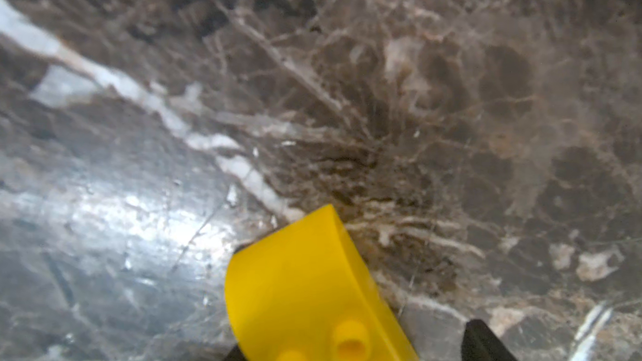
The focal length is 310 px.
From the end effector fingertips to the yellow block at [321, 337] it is 2.8 centimeters.
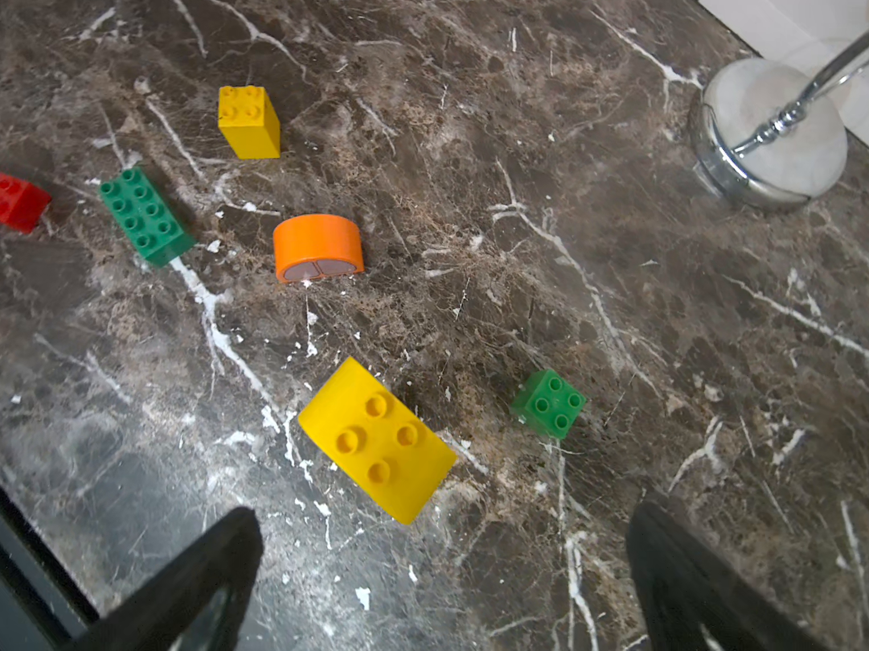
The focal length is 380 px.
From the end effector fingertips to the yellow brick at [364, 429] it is 6.2 centimeters.
